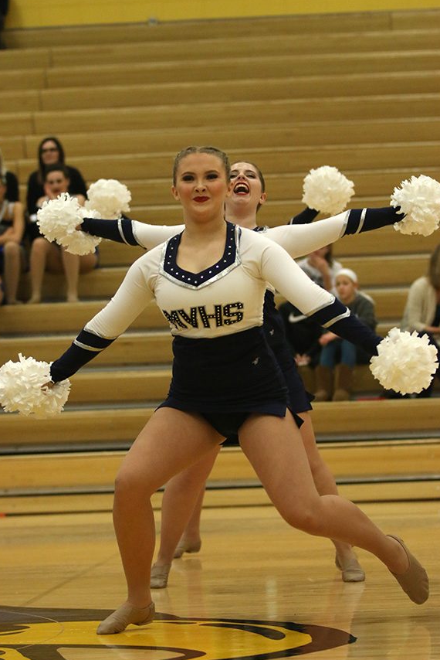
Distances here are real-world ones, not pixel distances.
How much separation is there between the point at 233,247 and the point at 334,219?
89 centimetres

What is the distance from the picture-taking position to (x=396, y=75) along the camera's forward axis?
20088 mm

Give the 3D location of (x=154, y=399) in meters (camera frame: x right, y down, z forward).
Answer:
(-0.47, 0.50, 14.88)

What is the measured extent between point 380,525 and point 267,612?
3831mm

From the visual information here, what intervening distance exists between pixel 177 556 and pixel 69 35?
1354 centimetres

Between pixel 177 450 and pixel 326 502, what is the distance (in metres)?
0.53

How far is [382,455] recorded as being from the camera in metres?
13.4

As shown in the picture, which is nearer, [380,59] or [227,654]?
[227,654]

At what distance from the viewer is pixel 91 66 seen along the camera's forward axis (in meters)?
21.4

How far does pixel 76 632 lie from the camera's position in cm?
705

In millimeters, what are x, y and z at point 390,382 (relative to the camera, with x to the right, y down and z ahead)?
(538, 164, 6519)

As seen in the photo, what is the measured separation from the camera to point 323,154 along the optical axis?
720 inches

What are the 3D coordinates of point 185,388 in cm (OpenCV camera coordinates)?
(-12, 20, 698)

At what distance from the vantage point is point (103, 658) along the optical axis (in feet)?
20.6

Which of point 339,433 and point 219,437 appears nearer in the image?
point 219,437

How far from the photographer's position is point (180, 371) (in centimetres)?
702

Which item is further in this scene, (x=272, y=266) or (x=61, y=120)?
(x=61, y=120)

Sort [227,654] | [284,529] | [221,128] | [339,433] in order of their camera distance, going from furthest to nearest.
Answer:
[221,128], [339,433], [284,529], [227,654]

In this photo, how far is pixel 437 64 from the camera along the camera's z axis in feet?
67.3

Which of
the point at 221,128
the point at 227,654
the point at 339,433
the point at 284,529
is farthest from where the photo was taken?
the point at 221,128

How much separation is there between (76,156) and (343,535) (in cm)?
1248

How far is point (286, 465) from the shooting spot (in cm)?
675

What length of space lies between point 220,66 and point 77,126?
1.96 meters
